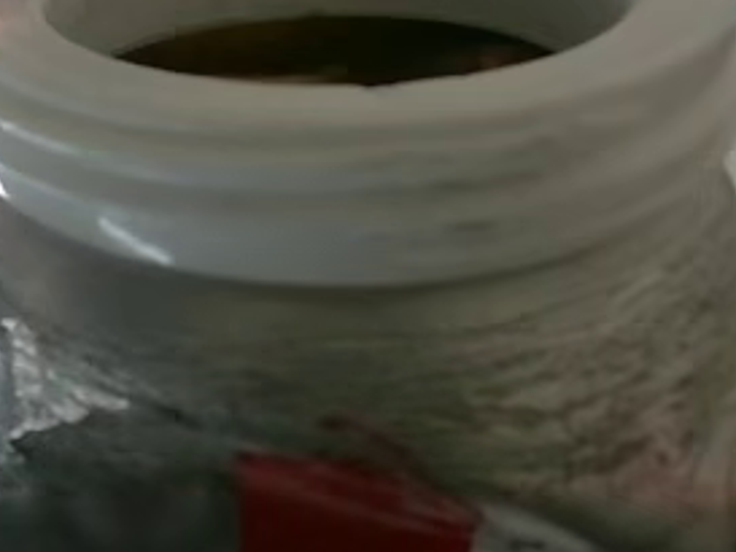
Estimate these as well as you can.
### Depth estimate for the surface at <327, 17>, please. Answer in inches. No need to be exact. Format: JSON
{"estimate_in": 3}

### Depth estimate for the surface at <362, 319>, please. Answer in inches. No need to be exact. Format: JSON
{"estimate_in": 2}

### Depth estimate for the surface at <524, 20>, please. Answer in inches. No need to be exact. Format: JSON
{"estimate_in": 3}

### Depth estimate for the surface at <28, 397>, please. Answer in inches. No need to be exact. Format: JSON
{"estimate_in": 2}

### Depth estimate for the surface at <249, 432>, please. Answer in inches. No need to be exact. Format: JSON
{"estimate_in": 2}

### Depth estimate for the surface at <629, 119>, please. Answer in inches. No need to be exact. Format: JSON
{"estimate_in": 2}

